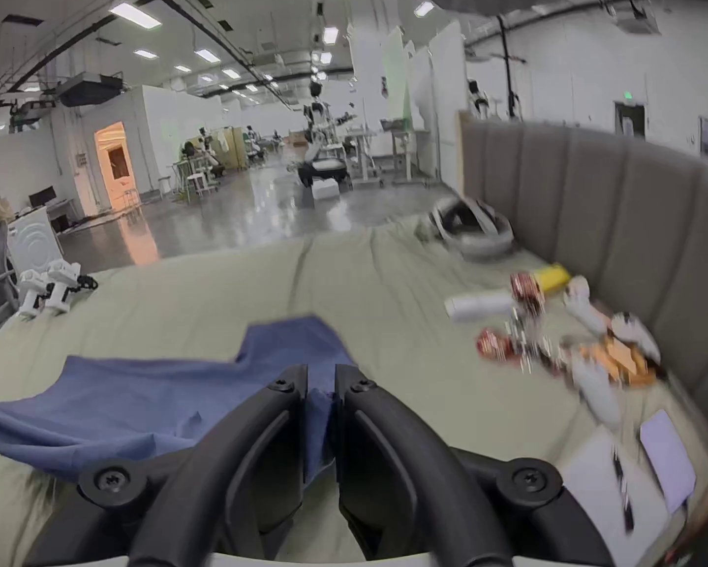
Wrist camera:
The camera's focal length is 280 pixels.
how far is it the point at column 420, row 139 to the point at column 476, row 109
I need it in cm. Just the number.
148
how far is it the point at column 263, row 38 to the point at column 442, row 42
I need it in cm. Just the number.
624
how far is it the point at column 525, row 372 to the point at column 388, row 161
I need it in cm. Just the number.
552
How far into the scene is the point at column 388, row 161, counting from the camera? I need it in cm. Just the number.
525
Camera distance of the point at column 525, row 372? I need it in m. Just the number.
0.39
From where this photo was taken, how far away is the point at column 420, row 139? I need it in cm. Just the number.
364
